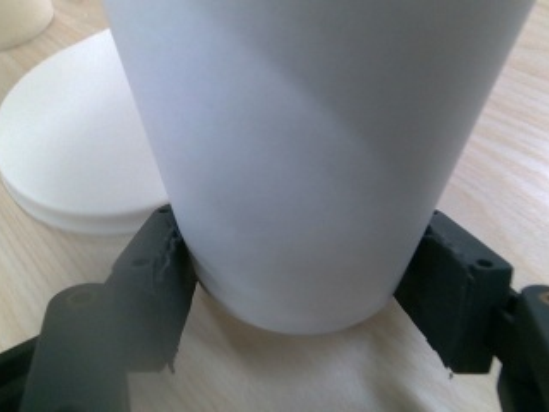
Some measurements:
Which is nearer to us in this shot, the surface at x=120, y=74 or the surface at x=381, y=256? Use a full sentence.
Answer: Between the surface at x=120, y=74 and the surface at x=381, y=256, the one that comes first in depth is the surface at x=381, y=256.
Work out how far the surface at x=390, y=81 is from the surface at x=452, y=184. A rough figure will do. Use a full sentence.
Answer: The surface at x=452, y=184 lies at a distance from the surface at x=390, y=81 of about 107 mm.
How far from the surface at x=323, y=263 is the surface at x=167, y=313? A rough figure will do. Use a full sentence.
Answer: As the crow flies, the surface at x=167, y=313 to the surface at x=323, y=263 is 33 mm.
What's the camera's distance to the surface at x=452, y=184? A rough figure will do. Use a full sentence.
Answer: From where the picture was taken, the surface at x=452, y=184 is about 134 mm away.
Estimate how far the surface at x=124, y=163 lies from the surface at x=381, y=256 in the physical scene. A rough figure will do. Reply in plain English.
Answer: Straight-line distance, the surface at x=381, y=256 to the surface at x=124, y=163: 92 mm.
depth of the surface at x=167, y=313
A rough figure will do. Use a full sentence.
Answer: The surface at x=167, y=313 appears at a camera distance of 72 mm.
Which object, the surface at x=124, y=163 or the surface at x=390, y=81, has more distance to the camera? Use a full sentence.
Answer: Of the surface at x=124, y=163 and the surface at x=390, y=81, the camera is farther from the surface at x=124, y=163.
